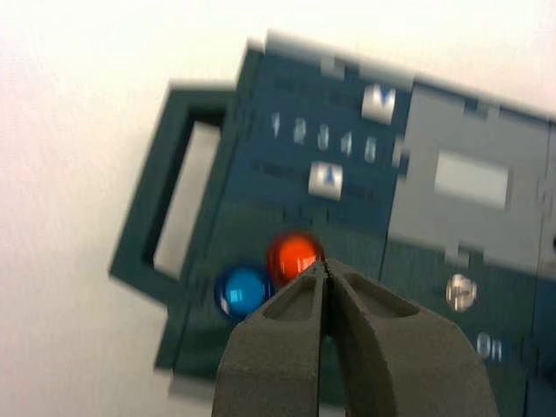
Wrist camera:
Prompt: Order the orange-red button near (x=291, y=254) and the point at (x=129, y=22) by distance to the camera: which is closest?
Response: orange-red button near (x=291, y=254)

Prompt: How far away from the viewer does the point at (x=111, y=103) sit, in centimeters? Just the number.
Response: 30.9

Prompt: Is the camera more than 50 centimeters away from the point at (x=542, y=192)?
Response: no

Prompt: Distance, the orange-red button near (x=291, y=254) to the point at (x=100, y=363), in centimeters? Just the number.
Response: 17.1

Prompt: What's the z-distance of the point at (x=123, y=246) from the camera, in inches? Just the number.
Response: 8.3

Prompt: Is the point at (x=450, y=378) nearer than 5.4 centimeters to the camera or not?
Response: no

